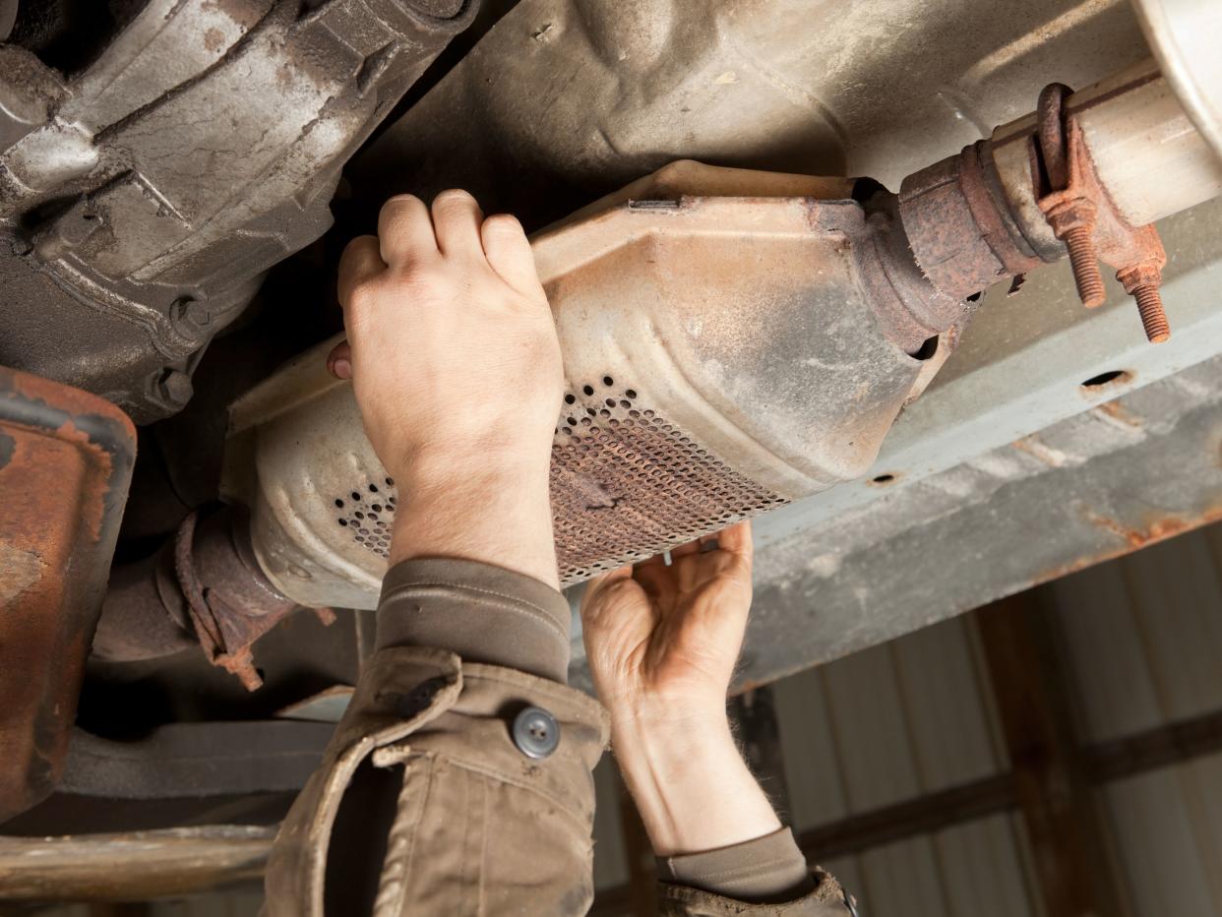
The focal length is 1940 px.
Edge to edge, the engine component at pixel (655, 377) spans 174 mm.
In the real world, the longest dimension of the engine component at pixel (655, 377) is about 364 mm.
The object referred to as the rusty metal part at pixel (1094, 217) is roughly 129 mm long.
Of the rusty bolt at pixel (1080, 246) and the dirty sleeve cuff at pixel (746, 870), the one sitting further away is the dirty sleeve cuff.
